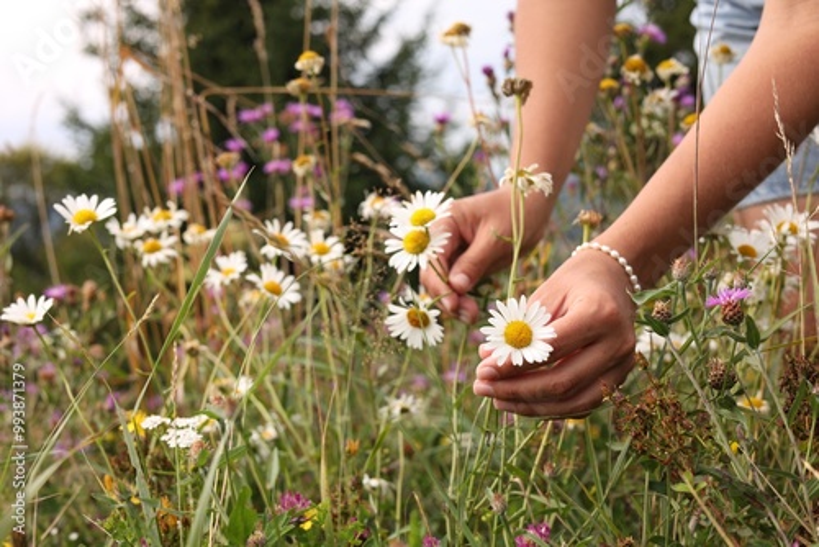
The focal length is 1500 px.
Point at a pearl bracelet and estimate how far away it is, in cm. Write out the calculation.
Location: (616, 257)
Edge pixels: (585, 243), (641, 287)
Apparent size = √((641 − 585)² + (287 − 243)²) = 71 px
True size ≈ 5.2 cm
Distance = focal length × true size ÷ apparent size = 1500 × 5.2 ÷ 71 = 109.9 cm
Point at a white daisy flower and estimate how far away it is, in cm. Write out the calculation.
Location: (520, 333)
Edge pixels: (480, 330), (556, 333)
Apparent size = √((556 − 480)² + (333 − 330)²) = 76 px
True size ≈ 5.0 cm
Distance = focal length × true size ÷ apparent size = 1500 × 5.0 ÷ 76 = 98.7 cm
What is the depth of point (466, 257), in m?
1.238
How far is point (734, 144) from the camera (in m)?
1.109
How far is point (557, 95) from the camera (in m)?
1.367
